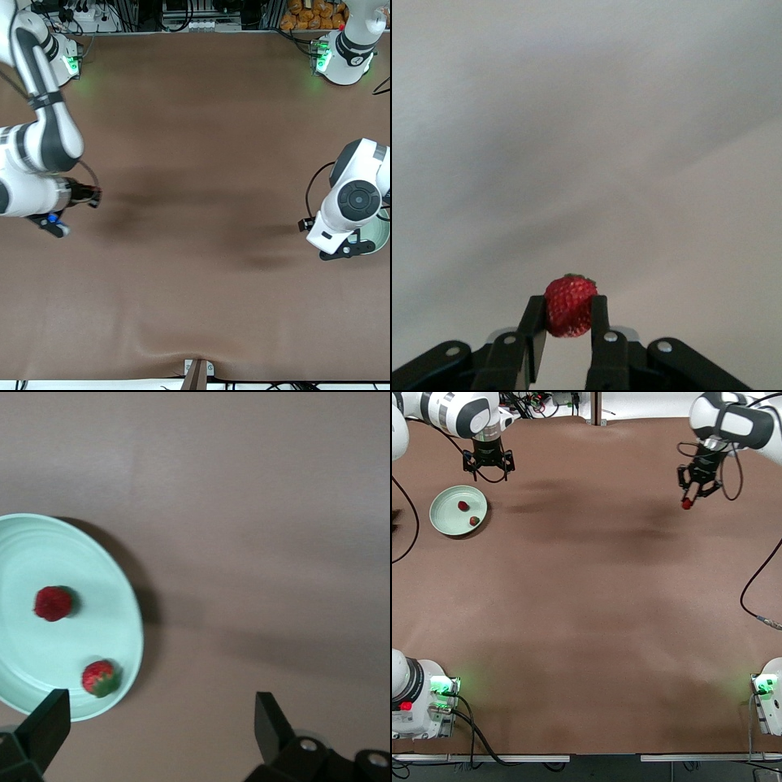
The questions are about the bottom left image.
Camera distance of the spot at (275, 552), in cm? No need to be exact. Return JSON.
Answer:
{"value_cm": 25}
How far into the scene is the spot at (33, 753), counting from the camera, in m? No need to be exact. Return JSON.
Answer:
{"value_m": 0.11}
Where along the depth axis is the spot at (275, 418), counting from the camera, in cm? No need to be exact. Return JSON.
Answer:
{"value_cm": 23}
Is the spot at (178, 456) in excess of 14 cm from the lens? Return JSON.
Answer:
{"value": true}
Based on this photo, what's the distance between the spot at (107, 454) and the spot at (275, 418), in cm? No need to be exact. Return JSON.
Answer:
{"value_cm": 13}
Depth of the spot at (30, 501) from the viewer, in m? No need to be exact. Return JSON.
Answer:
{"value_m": 0.28}
